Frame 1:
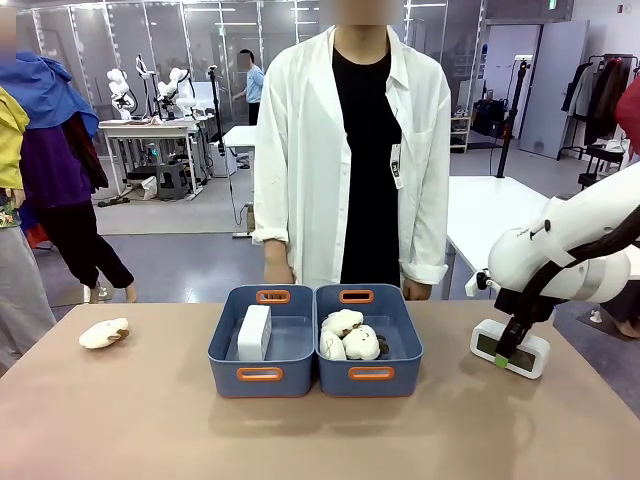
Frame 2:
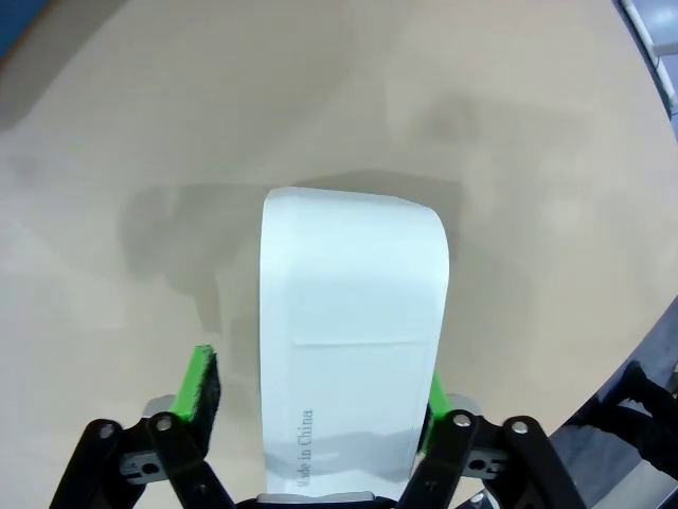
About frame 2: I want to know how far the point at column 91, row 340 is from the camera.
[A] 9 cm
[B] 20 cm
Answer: B
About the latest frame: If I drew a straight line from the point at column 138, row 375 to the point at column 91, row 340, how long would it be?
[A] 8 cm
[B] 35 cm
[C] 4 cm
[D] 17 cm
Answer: C
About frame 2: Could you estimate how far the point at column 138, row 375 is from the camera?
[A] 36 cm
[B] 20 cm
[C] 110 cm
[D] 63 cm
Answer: B
